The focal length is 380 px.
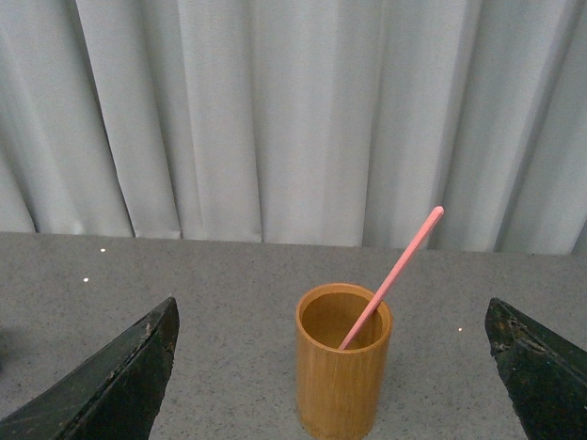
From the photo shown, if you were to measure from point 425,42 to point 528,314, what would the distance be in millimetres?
388

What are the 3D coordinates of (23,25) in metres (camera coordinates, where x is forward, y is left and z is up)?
(0.488, 0.352, 0.254)

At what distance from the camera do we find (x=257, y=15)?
0.492 meters

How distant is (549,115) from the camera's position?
0.563 metres

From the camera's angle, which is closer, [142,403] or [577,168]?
[142,403]

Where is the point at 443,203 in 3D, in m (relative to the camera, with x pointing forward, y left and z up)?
(0.649, -0.261, 0.029)

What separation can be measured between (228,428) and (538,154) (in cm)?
59.9

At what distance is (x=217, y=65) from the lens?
49.1 cm

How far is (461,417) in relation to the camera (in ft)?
1.207

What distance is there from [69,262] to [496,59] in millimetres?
707

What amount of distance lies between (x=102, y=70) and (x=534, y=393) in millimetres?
568

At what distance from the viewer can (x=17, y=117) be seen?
0.586 meters

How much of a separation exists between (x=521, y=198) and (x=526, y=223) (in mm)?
47

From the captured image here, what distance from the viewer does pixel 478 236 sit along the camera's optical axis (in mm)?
636

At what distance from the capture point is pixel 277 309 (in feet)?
1.643

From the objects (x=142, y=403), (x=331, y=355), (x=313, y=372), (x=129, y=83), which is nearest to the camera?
(x=142, y=403)

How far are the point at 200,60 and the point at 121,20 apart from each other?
109 millimetres

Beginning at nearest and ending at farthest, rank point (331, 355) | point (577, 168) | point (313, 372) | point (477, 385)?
point (331, 355) < point (313, 372) < point (477, 385) < point (577, 168)

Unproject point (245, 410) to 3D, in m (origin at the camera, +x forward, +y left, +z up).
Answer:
(0.375, 0.048, -0.193)

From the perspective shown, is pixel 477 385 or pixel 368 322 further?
pixel 477 385

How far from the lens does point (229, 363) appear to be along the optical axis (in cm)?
42.5

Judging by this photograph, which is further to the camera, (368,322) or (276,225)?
(276,225)

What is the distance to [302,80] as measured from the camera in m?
0.516
